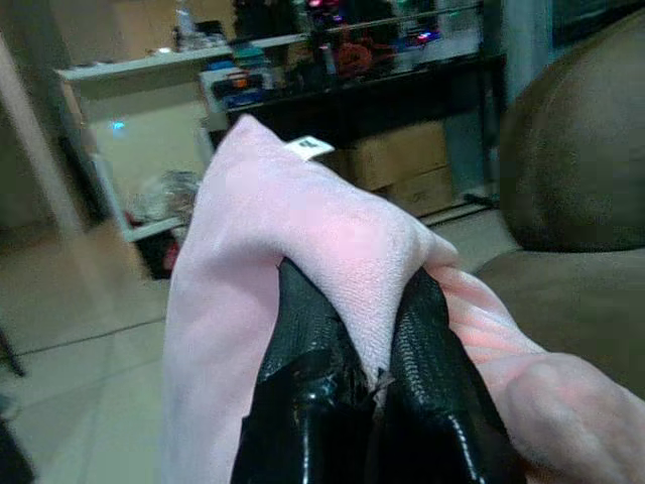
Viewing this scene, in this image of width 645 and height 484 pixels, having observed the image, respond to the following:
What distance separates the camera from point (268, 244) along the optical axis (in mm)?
101

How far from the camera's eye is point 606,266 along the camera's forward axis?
47.0 cm

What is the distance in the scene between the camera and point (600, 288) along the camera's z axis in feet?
1.39

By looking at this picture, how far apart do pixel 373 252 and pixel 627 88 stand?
2.104 ft

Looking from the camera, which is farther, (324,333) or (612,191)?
(612,191)

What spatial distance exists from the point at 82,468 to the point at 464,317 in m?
1.12

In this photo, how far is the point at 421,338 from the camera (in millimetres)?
63

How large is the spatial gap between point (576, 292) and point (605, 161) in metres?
0.23

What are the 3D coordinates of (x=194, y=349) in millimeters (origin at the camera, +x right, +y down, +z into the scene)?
(-43, 36, 133)

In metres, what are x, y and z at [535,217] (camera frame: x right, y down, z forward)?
(0.301, -0.030, 0.584)

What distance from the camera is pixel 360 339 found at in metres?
0.06

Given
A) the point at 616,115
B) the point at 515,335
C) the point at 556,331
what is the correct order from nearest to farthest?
the point at 515,335
the point at 556,331
the point at 616,115

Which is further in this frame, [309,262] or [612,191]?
[612,191]

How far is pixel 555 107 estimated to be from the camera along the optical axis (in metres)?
0.56

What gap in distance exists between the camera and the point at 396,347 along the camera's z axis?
2.50 inches

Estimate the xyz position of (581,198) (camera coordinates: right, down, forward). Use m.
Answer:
(0.348, -0.055, 0.556)

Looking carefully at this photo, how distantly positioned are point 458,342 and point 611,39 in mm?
682

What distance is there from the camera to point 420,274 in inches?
2.94

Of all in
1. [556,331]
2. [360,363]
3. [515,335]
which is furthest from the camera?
[556,331]

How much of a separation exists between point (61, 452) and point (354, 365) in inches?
48.83

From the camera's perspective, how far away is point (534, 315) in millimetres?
417

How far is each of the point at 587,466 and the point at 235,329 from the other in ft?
0.29

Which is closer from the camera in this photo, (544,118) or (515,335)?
(515,335)
